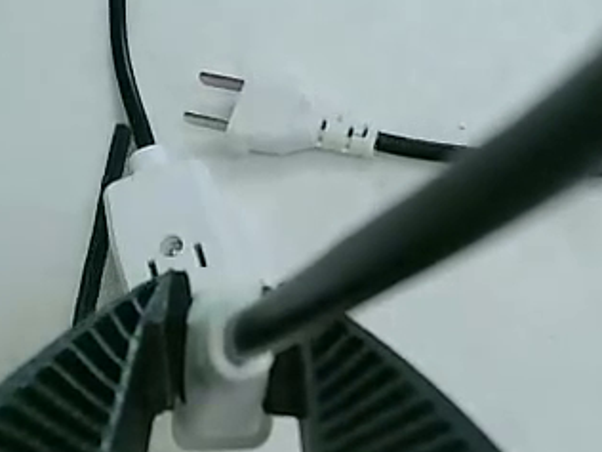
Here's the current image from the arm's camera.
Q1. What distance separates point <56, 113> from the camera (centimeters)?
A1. 24.9 centimeters

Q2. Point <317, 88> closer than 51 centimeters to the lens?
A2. yes

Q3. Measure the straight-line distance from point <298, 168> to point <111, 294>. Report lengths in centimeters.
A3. 5.9 centimeters

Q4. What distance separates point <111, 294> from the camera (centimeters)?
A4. 22.7 centimeters

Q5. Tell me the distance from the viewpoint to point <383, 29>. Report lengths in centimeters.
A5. 23.0 centimeters

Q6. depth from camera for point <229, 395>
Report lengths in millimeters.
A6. 125 millimeters

